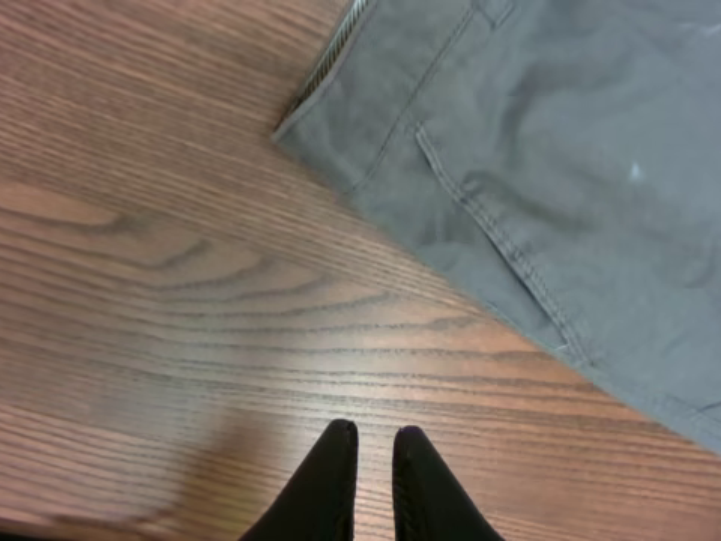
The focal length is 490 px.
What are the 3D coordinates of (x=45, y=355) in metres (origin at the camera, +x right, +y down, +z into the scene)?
(-0.160, 0.043, 0.252)

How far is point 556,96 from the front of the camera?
0.225 metres

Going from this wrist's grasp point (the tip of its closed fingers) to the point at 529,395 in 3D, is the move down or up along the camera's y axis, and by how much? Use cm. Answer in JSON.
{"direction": "down", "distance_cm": 3.8}

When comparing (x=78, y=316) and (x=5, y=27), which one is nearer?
(x=5, y=27)

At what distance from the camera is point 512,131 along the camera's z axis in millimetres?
229

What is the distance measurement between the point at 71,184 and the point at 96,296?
0.181 ft

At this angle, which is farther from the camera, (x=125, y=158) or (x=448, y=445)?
(x=448, y=445)

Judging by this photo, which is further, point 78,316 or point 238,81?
point 78,316

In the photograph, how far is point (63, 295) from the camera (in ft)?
0.797

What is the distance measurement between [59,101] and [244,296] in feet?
0.386

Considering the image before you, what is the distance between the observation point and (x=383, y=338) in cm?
25.9

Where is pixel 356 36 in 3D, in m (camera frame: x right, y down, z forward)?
(-0.002, -0.102, 0.212)

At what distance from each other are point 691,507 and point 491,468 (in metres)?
0.145

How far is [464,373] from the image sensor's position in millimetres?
269

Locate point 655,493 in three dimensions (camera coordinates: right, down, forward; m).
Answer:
(0.190, 0.144, 0.304)

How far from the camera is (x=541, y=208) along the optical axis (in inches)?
9.41

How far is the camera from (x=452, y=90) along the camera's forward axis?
222 mm

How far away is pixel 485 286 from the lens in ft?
0.775

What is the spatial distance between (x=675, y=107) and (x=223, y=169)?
0.218 metres

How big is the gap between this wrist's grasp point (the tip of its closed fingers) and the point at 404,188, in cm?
15.9

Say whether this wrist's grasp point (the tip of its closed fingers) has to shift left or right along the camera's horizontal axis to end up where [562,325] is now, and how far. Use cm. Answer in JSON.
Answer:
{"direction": "right", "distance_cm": 9.7}

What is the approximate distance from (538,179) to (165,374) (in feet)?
0.705

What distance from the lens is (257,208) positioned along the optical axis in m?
0.235

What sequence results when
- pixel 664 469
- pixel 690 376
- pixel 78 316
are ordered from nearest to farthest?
1. pixel 78 316
2. pixel 690 376
3. pixel 664 469

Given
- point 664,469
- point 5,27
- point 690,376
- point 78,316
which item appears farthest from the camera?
point 664,469

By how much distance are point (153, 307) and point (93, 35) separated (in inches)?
4.89

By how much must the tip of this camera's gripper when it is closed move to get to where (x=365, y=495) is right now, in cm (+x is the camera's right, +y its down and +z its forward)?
(0.1, 10.0, 19.5)
